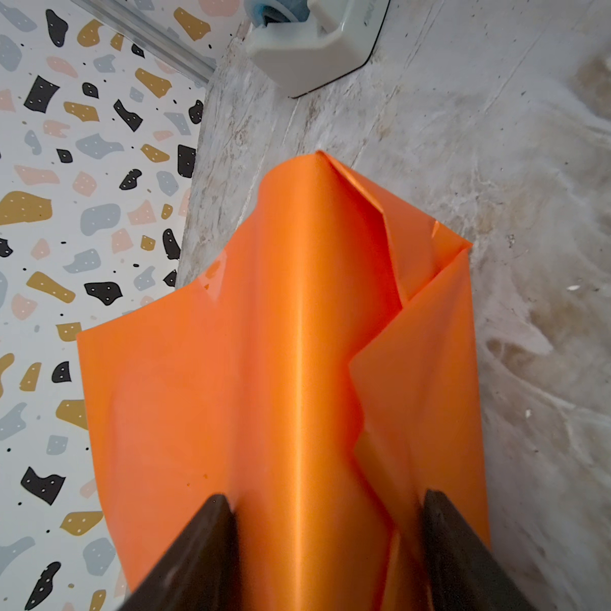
To get my fingers lined up with the bright orange wrapping paper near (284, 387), which way and how far do I move sideways? Use inches. left by 0.4
In the wrist image, what vertical offset does the bright orange wrapping paper have from the end effector's pointing axis? Use inches. up by 1.7
